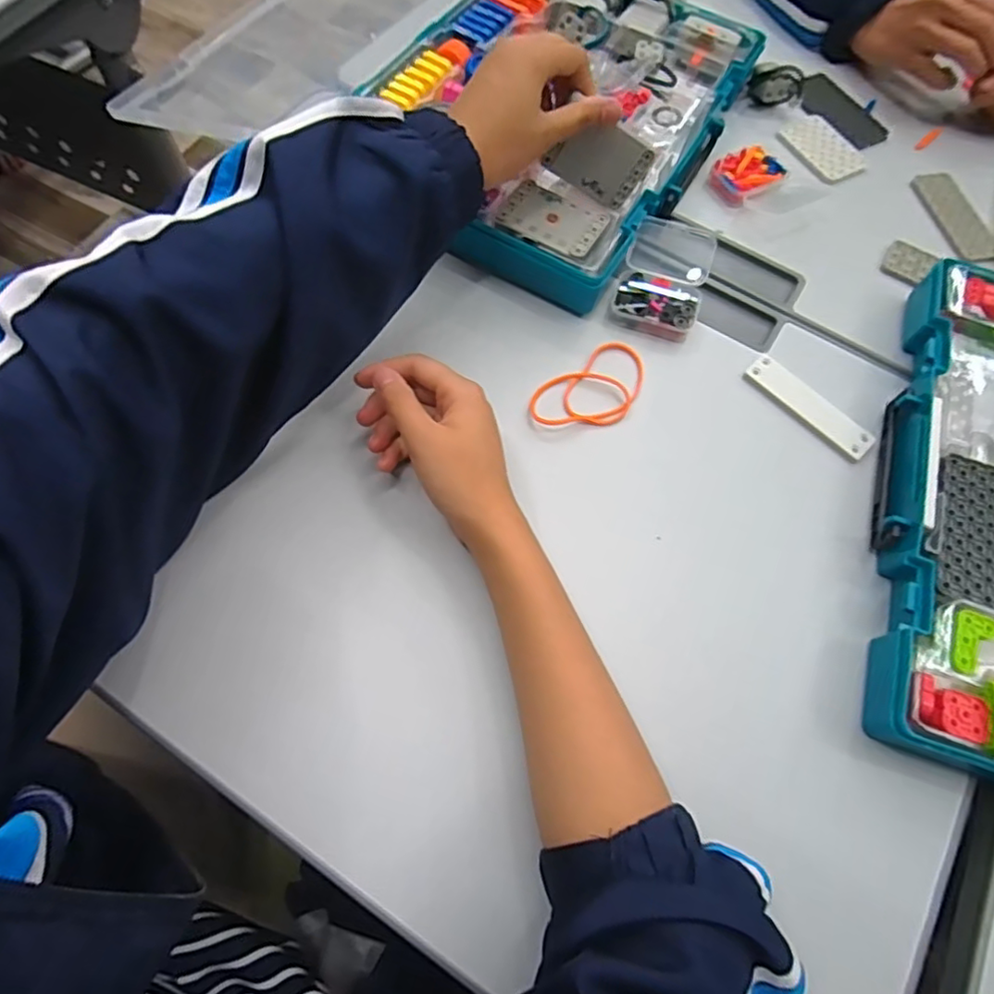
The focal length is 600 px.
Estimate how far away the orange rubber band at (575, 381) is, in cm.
44.1
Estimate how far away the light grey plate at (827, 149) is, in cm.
56.0
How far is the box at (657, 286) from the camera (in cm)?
47.6
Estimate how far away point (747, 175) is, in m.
0.525
